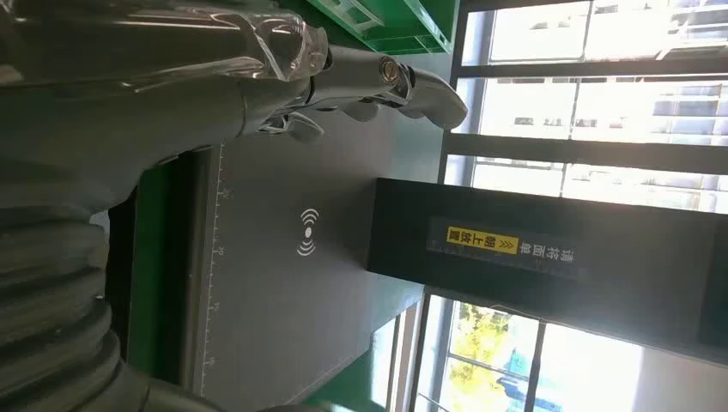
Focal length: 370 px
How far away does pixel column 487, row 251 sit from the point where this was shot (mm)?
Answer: 442
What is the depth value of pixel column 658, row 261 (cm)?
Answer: 37.1
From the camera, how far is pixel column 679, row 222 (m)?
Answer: 0.366
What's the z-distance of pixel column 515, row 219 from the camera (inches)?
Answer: 16.9
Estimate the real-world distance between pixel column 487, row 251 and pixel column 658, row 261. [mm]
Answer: 168
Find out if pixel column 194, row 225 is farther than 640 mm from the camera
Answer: No.
